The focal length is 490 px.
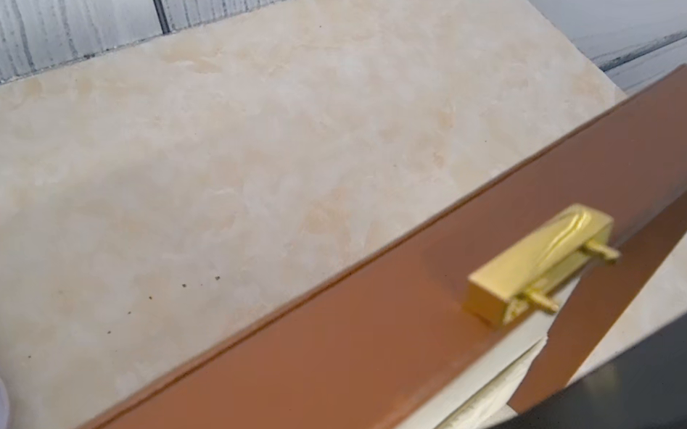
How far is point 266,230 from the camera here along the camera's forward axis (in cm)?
34.4

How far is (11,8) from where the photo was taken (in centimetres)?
34.7

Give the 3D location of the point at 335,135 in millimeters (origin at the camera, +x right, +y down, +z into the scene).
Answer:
(-9, -56, 417)

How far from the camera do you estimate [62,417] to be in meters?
0.231

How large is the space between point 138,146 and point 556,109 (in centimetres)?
39.4

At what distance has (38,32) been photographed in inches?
14.49

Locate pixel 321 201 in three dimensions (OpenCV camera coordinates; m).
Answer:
(-0.018, -0.007, 0.374)

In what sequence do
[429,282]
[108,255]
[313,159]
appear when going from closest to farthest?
[429,282], [108,255], [313,159]

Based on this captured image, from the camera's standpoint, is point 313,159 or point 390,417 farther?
point 313,159

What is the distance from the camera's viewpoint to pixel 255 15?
466 millimetres

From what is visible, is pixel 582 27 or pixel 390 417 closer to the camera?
pixel 390 417

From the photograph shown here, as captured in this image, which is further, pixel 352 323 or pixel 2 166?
pixel 2 166

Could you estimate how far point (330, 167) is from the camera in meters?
0.396

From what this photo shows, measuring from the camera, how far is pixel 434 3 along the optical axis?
22.13 inches

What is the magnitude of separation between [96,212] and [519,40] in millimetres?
458

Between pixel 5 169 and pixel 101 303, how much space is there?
113 millimetres

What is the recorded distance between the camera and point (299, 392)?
3.17 inches

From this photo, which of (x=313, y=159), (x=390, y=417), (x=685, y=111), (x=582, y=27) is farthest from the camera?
(x=582, y=27)

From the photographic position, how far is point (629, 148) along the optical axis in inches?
5.38

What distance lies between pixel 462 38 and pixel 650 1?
19.4 centimetres

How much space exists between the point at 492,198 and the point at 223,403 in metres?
0.076

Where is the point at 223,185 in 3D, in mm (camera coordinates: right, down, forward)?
(-88, -18, 353)

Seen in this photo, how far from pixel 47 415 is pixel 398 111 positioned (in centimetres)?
35.3
